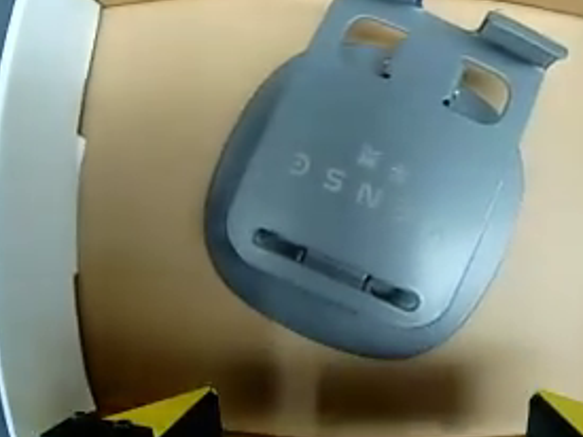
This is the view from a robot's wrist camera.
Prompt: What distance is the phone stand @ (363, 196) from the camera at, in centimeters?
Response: 9.9 cm

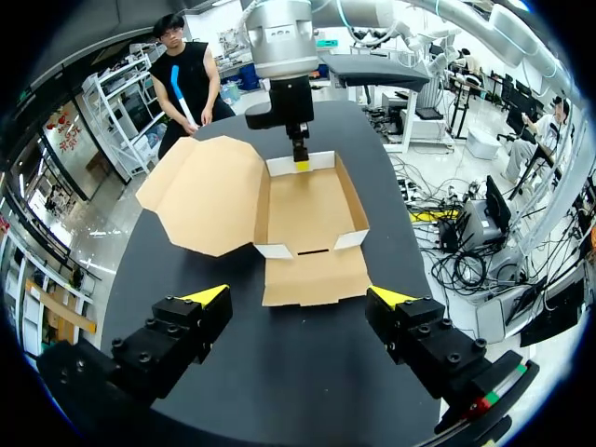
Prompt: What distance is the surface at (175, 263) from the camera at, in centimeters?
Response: 32.6 cm

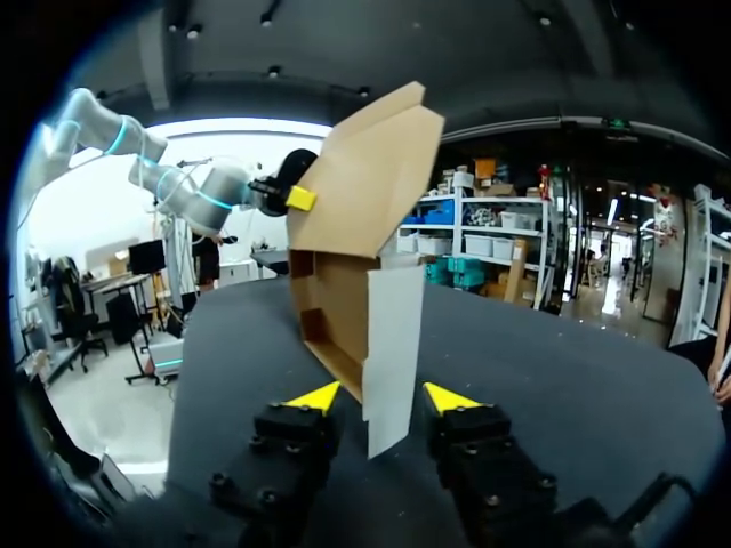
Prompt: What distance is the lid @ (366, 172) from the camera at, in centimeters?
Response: 18.3 cm

